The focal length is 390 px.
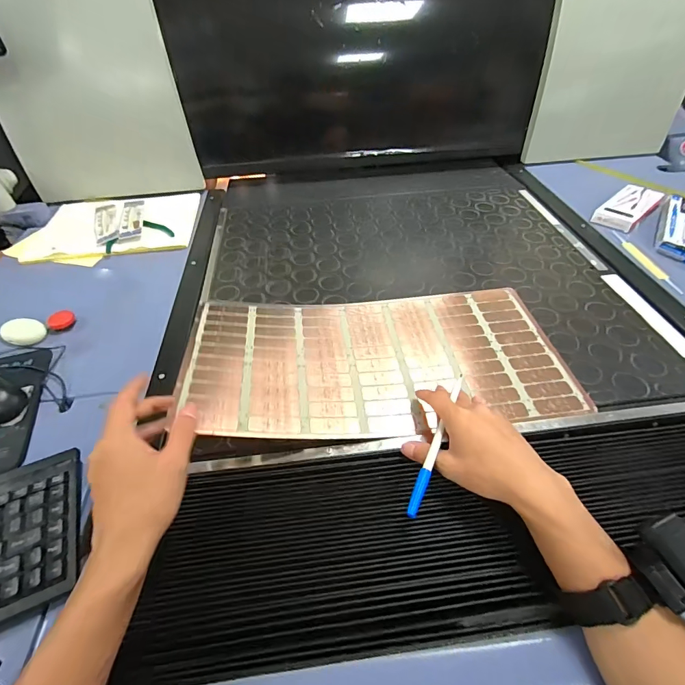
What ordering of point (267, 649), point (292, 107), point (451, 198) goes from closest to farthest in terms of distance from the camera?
point (267, 649) → point (451, 198) → point (292, 107)

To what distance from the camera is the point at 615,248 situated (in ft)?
2.394

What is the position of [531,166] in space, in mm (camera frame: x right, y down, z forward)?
(491, -455, 1001)

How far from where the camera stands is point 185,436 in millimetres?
339

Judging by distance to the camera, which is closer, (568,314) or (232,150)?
(568,314)

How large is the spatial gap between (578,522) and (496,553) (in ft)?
0.317

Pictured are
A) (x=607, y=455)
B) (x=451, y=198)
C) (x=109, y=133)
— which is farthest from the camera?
(x=109, y=133)

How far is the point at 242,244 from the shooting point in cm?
77.4

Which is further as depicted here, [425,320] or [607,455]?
[425,320]

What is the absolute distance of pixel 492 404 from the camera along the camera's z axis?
1.566ft

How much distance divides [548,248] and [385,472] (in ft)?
1.827

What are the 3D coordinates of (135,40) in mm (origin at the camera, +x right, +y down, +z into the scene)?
(-531, -775, 992)

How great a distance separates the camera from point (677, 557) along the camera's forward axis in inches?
11.10

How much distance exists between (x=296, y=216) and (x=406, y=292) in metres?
0.341

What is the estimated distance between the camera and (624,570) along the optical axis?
29.4 cm

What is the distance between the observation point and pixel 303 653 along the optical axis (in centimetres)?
35.3

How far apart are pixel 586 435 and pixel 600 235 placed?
19.49 inches

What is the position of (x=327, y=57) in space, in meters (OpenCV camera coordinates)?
(-0.044, -0.817, 1.109)

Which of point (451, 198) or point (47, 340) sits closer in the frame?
point (47, 340)

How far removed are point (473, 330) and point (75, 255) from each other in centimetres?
74.5

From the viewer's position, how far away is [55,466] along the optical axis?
1.334ft

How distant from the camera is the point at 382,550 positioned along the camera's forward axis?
0.396 metres
